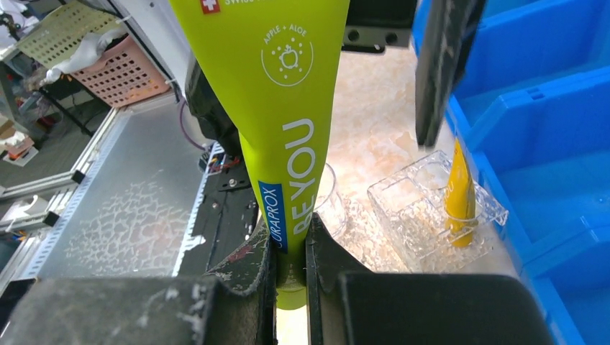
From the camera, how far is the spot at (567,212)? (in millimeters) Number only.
338
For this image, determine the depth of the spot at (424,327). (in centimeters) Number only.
3.1
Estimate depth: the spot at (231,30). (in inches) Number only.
2.4
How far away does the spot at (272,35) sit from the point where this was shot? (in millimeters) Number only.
63
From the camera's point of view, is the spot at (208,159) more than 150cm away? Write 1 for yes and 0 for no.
0
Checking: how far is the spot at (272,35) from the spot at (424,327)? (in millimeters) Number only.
57
